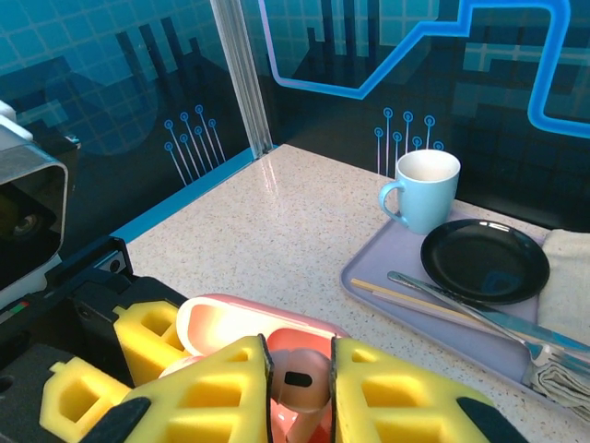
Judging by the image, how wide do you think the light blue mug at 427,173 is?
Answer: roughly 0.088 metres
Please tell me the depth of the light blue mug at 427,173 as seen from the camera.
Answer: roughly 0.523 metres
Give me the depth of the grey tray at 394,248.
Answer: roughly 0.524 metres
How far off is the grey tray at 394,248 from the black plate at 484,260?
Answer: roughly 0.118 metres
